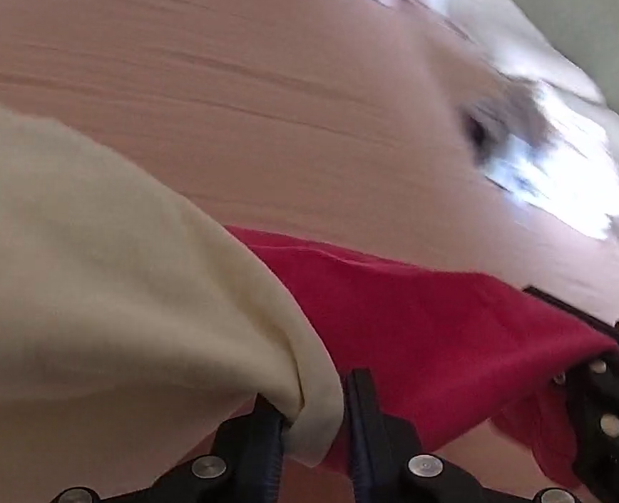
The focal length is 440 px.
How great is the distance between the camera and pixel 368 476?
8.0 centimetres

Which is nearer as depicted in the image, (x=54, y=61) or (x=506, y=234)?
(x=54, y=61)

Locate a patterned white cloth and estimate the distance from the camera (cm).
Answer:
[535, 151], 47.8 cm

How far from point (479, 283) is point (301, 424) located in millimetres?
84

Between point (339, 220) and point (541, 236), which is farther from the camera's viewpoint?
point (541, 236)

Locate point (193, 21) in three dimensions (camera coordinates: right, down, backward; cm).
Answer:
(-12.7, -25.2, -42.9)

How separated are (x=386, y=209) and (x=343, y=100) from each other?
0.483ft

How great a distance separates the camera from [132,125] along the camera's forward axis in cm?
31.0

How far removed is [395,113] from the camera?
490 mm

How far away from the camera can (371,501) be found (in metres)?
0.07

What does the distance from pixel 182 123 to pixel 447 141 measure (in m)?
0.33

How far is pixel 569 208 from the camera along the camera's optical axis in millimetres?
512

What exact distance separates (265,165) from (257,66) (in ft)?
0.48

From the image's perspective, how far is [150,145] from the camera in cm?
30.6

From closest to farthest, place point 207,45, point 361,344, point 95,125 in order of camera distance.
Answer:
point 361,344, point 95,125, point 207,45

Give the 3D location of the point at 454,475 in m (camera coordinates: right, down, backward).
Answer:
(0.028, 0.044, -0.076)

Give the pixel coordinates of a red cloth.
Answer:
(428, 322)

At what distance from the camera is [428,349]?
0.459 ft

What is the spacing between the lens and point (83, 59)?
32.8 cm
